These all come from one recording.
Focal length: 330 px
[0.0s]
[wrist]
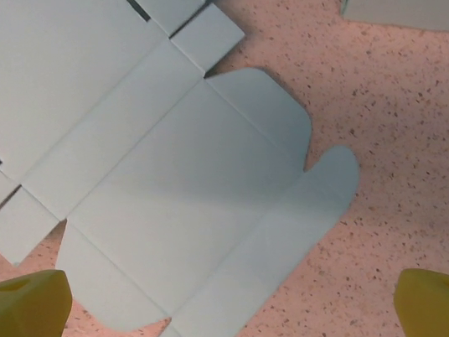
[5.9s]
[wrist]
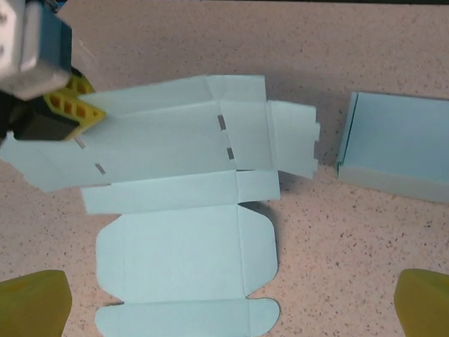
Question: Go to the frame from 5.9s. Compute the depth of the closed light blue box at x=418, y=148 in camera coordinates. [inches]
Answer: 13.2 inches

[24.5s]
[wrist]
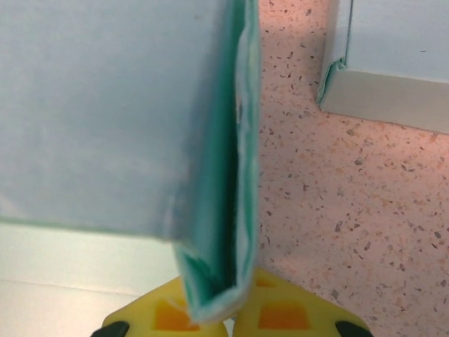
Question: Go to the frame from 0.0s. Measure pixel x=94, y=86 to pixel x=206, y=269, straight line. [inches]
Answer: 6.1 inches

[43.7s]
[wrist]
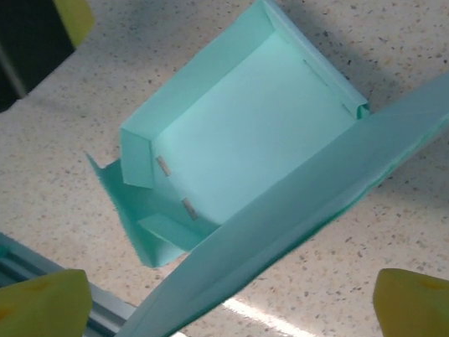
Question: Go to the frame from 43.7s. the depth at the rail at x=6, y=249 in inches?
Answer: 13.7 inches

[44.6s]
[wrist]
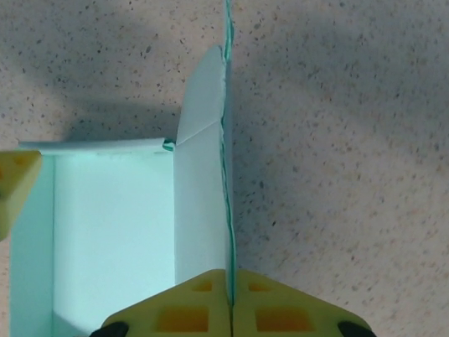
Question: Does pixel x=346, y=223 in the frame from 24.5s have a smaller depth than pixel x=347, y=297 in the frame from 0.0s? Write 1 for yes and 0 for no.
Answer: 1

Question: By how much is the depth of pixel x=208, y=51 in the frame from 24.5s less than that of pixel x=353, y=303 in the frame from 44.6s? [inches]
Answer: 6.2 inches

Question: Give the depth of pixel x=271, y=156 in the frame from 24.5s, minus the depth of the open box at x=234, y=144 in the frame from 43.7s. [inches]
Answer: -3.3 inches

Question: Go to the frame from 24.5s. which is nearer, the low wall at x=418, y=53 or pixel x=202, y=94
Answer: Pixel x=202, y=94

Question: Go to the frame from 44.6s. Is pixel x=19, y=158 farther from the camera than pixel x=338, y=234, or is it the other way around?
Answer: Pixel x=338, y=234

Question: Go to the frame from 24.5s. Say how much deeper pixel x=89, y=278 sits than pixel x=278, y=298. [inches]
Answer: 2.4 inches

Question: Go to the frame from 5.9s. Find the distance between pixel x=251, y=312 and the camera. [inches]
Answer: 13.5 inches

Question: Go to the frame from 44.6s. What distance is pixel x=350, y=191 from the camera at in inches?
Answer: 9.1 inches

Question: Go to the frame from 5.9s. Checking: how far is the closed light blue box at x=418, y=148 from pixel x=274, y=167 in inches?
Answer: 5.9 inches

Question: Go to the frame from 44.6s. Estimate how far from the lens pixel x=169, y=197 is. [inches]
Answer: 9.6 inches

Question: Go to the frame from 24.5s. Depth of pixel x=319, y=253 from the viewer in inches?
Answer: 6.3 inches

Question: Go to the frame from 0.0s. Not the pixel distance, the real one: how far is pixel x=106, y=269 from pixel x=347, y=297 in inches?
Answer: 6.9 inches

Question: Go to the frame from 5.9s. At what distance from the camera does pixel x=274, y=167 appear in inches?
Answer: 13.4 inches

